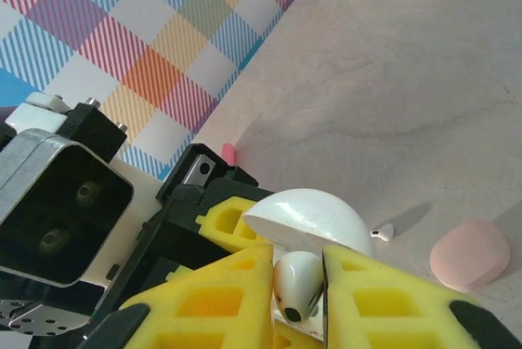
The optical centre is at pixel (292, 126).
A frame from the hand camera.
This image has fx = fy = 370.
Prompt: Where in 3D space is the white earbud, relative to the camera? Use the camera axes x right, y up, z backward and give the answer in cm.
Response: (0.1, -3.4, -8.0)

